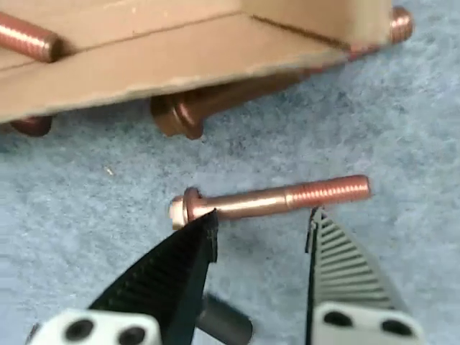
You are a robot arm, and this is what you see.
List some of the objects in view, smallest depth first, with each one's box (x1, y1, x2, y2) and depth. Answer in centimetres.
- copper bolt: [169, 175, 371, 230]; 12.8 cm
- black cylinder: [196, 294, 253, 345]; 16.5 cm

